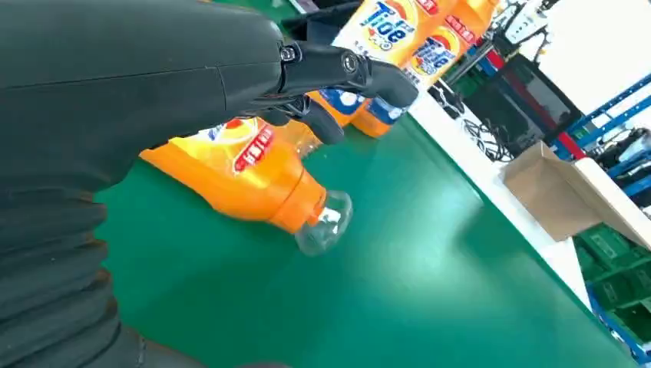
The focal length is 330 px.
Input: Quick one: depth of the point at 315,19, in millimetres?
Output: 533 mm.
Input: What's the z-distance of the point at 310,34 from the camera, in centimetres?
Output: 53.5 cm.
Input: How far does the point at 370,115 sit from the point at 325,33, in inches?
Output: 7.4 in.
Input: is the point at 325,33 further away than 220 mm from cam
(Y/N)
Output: Y.
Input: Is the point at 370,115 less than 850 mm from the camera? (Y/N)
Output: Y.
